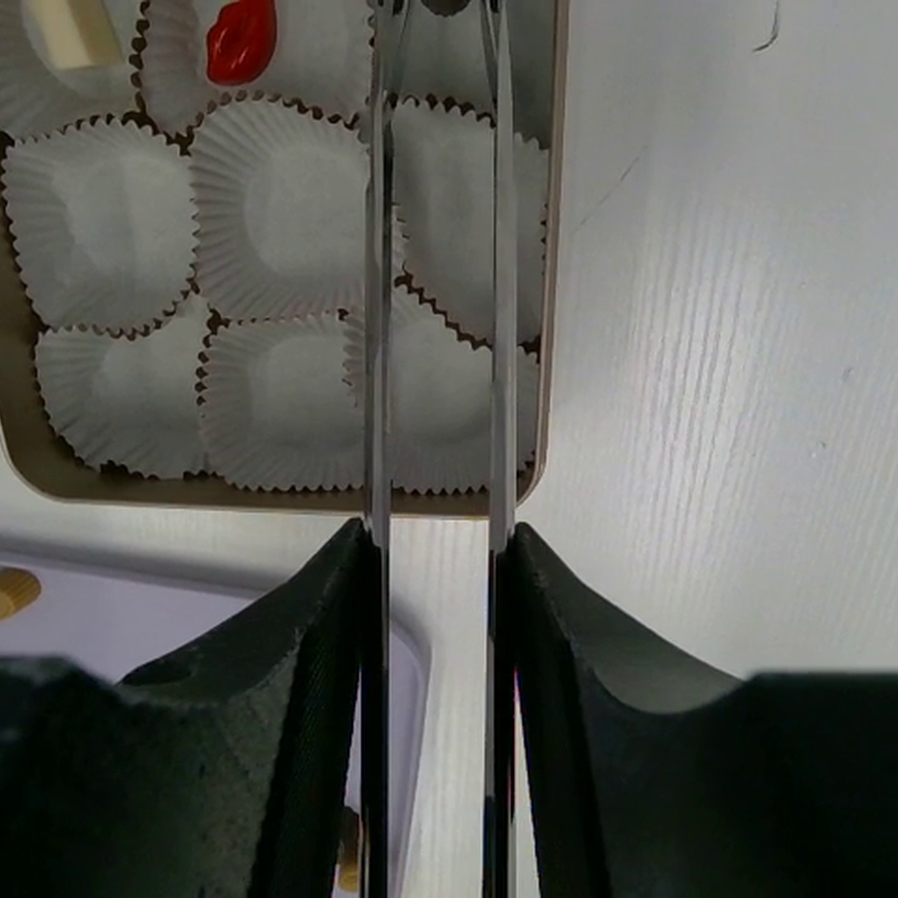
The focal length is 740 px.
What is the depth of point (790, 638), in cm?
31.2
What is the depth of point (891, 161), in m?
0.242
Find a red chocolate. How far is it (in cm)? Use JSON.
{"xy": [240, 38], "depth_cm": 23.7}
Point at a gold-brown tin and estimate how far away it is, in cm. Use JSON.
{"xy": [547, 283], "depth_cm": 23.2}
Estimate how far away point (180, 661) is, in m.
0.083
